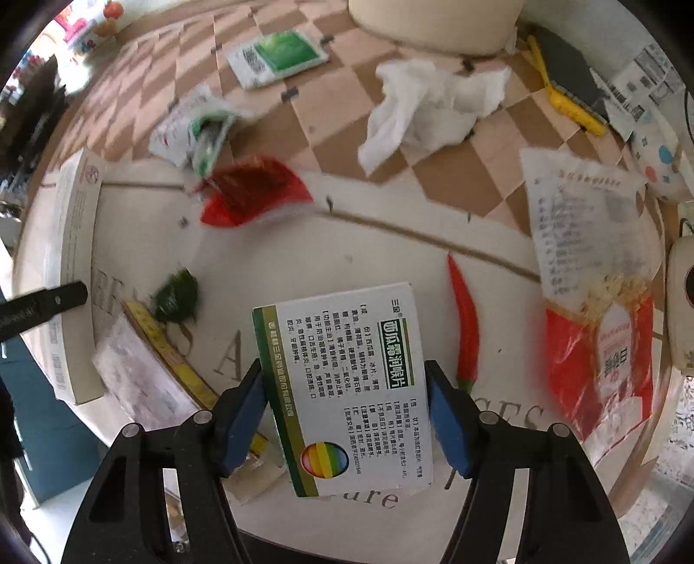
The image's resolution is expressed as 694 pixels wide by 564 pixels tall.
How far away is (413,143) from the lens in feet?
0.374

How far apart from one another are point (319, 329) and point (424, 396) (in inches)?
1.82

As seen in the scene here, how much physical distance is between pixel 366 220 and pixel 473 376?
8.3cm

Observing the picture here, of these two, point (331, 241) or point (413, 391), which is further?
point (331, 241)

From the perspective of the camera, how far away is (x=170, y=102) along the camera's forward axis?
0.133m

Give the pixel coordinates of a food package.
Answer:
[581,224]

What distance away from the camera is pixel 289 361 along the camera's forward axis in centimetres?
9.5

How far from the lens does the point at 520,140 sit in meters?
0.110

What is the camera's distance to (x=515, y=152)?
0.110 metres

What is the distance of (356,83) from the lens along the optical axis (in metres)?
0.120

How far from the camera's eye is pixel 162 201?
124 mm

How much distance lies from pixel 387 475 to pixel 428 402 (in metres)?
0.034

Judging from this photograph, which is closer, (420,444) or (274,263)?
(420,444)

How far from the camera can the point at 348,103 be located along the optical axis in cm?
11.9

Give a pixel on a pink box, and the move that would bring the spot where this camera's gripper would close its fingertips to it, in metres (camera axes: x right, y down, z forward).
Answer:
(139, 382), offset (-0.108, 0.010, -0.026)

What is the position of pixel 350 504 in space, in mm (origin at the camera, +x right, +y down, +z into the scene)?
(3, 103, 100)

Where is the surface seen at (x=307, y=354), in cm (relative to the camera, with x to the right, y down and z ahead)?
(-1.3, 2.2, 9.4)

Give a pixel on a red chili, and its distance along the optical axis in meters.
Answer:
(467, 330), 0.105 meters

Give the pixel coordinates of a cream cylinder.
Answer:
(433, 21)

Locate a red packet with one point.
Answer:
(607, 359)

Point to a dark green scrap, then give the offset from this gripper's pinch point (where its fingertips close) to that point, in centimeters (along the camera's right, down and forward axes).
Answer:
(175, 295), offset (-8.7, -3.5, -1.3)

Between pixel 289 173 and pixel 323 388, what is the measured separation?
0.092 metres
